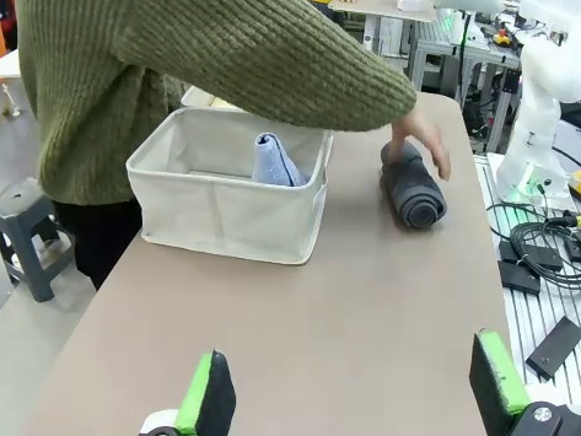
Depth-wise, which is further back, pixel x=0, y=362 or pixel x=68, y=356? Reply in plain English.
It would be pixel x=0, y=362.
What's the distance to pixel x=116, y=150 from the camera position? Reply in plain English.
That's 73.8 centimetres.
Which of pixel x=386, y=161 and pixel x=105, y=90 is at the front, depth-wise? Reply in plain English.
That's pixel x=105, y=90.
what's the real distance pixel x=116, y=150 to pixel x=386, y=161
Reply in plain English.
Somewhere around 49.2 centimetres.
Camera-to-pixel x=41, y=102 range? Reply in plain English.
66.4 centimetres from the camera.
